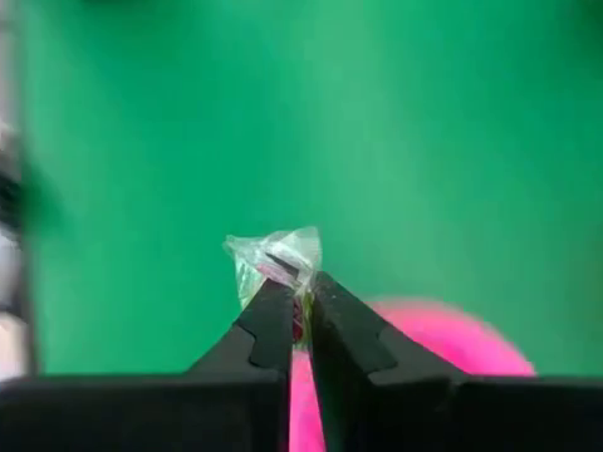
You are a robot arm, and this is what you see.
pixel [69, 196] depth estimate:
41 cm
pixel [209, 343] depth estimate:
36 cm
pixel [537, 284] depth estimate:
34 cm
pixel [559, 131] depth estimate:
36 cm
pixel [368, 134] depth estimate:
38 cm
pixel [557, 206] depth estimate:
35 cm
